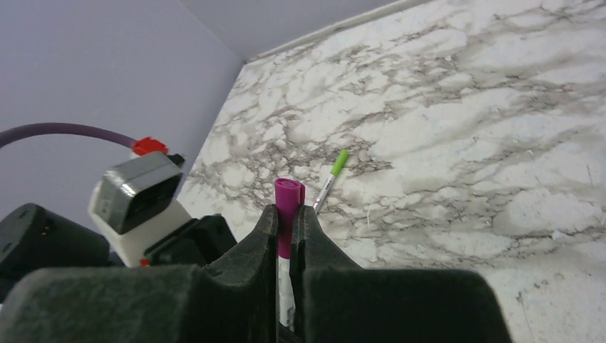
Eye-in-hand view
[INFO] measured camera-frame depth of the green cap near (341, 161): 46.4 centimetres
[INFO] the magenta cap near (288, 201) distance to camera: 13.6 centimetres
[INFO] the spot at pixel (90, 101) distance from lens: 65.4 centimetres
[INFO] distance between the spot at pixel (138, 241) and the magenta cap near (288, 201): 11.9 centimetres
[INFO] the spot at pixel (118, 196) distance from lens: 17.0 centimetres
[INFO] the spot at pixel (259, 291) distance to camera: 5.9 centimetres
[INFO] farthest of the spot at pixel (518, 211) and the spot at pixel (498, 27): The spot at pixel (498, 27)
